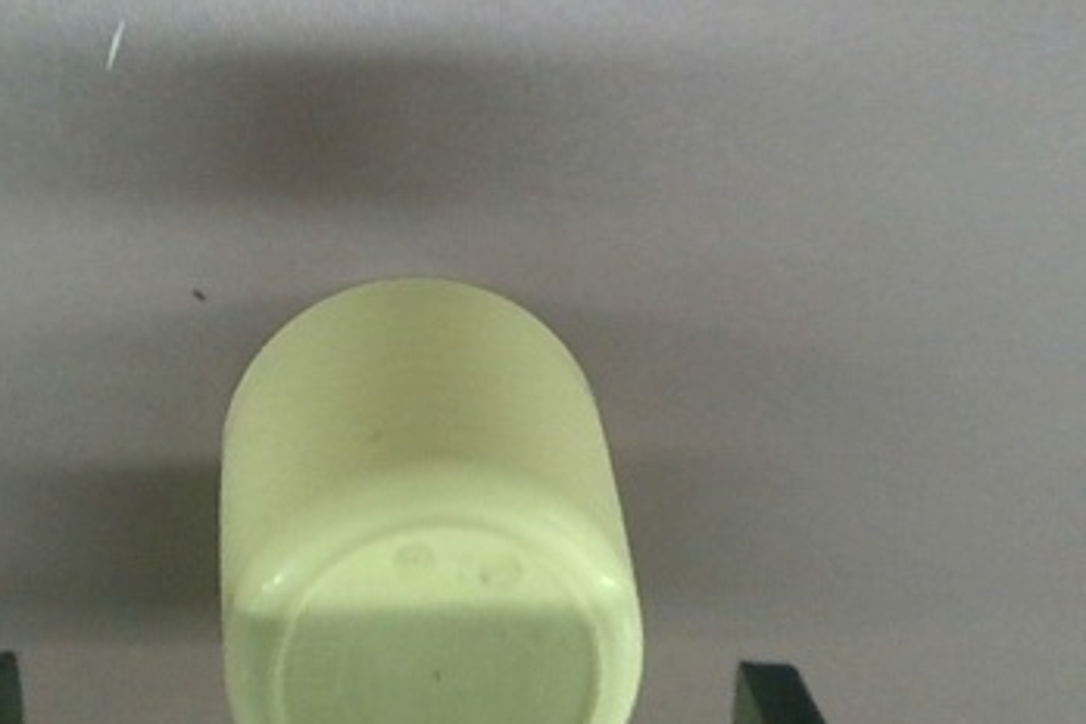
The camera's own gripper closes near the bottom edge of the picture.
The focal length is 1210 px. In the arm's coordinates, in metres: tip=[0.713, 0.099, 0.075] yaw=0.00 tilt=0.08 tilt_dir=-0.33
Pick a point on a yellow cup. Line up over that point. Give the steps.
Yellow cup: at (422, 563)
Where the gripper would land: (390, 690)
Offset right in the image ~ 0.005 m
Offset up in the image ~ 0.021 m
Image right, in the arm's axes = (cos(yaw), sin(yaw)) = (cos(0.00), sin(0.00)) = (1.000, 0.000)
Image up, in the arm's axes = (-sin(yaw), cos(yaw)) = (0.000, 1.000)
Move = offset right * image right + offset up * image up = 0.005 * (1.000, 0.000) + 0.021 * (0.000, 1.000) = (0.005, 0.021) m
Target = tip + move = (0.713, 0.099) + (0.005, 0.021) = (0.718, 0.120) m
Distance to move = sqrt(0.005**2 + 0.021**2) = 0.022 m
Already lined up (within 0.02 m)? 0.022 >= 0.02, so no
